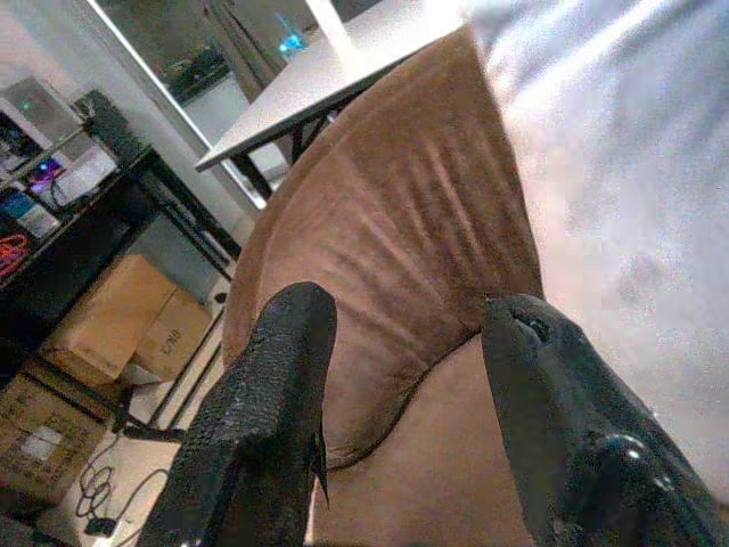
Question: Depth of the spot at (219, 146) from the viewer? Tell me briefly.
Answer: Looks like 934 mm.

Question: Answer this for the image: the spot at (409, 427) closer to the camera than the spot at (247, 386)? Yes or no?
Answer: no

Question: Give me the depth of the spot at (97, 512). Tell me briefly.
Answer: Around 1413 mm.

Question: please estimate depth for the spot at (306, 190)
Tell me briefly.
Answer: About 625 mm from the camera.

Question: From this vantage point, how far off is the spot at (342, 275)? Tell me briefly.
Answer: Looks like 604 mm.

